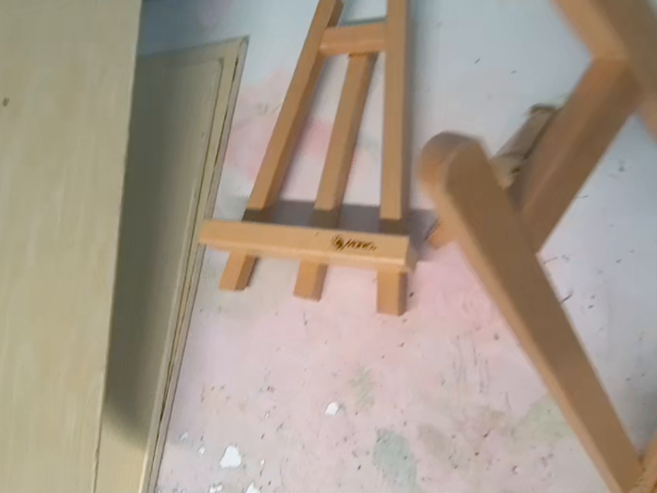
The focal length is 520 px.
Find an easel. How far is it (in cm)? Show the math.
Position in the image: (248, 237)
Edge pixels: (300, 296), (340, 26)
Apparent size = sqrt((340 - 300)^2 + (296 - 26)^2) = 273 px
Real size: about 23.5 cm
Depth = focal length * real size / apparent size = 520 * 23.5 / 273 = 44.8 cm
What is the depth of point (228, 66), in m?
0.549
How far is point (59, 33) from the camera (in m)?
0.392
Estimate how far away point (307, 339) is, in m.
0.446
